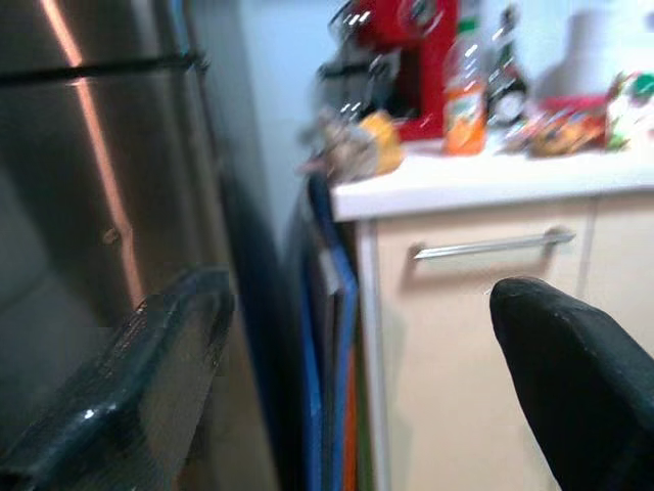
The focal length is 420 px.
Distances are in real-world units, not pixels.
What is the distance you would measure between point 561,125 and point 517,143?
62 millimetres

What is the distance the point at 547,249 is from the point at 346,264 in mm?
261

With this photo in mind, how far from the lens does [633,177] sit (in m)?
0.493

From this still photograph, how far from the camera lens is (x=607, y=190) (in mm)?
505

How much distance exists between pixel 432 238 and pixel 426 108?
15.58 inches

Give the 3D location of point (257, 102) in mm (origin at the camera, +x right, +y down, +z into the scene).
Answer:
(-162, -318, 933)

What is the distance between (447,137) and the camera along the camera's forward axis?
2.012 feet

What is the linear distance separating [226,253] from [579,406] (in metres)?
0.436

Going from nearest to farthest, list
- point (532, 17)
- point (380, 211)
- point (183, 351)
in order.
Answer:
point (183, 351), point (380, 211), point (532, 17)

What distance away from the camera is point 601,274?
56.2 cm

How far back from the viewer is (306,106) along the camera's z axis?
3.101 ft

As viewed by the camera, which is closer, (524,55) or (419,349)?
(419,349)

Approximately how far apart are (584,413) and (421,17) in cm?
81.2

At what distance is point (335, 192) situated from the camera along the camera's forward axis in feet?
1.579

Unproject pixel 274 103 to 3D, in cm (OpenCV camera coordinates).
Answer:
(-12.4, -31.7, 93.7)

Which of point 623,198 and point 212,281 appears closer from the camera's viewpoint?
point 212,281

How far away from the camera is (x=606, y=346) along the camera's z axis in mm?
66

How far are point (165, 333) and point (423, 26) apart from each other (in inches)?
32.25

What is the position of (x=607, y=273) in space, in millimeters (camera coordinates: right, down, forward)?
(378, 40, 561)

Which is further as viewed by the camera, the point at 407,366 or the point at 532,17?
the point at 532,17

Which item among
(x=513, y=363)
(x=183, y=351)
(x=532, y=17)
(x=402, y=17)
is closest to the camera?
(x=183, y=351)

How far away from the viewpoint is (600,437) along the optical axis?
0.064 meters

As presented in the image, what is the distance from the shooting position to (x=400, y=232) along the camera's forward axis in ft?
1.698
